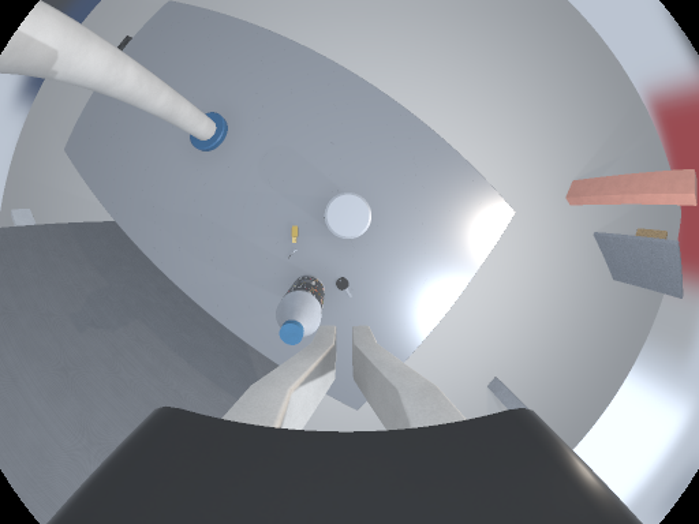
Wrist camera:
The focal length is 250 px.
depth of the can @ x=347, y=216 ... 15.2 inches
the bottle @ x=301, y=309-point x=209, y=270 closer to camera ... the bottle @ x=301, y=309
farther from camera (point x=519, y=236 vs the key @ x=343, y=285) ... point x=519, y=236
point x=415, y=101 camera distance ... 48.0 inches
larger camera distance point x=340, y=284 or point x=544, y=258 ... point x=544, y=258
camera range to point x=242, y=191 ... 18.7 inches
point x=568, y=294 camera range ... 57.5 inches
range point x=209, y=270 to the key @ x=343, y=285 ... 11.6 inches
